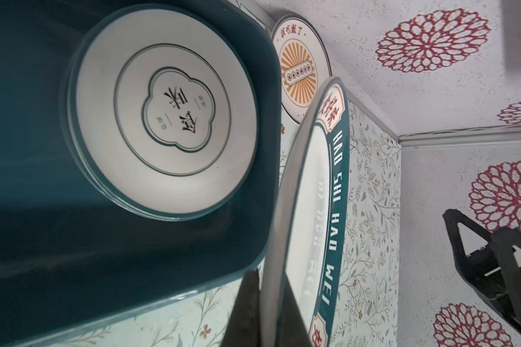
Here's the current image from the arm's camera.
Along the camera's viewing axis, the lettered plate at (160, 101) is 21.5 centimeters out.
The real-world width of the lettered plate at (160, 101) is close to 17.1 centimeters.
